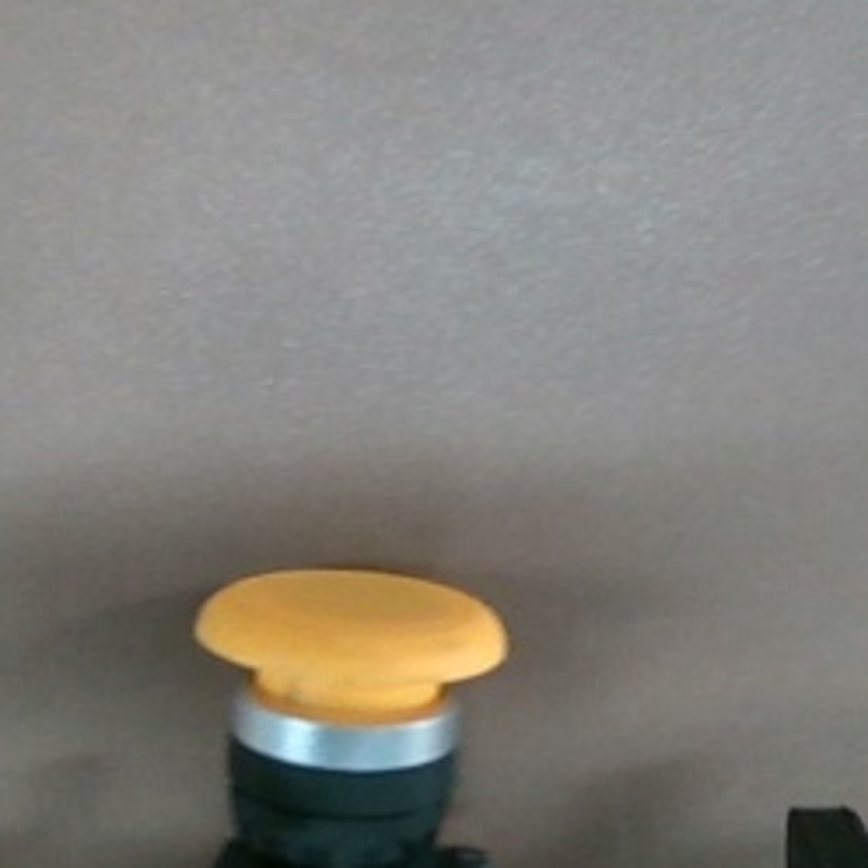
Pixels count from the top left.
| longest extent of the yellow-capped button at x=341, y=645 | 36 mm. |
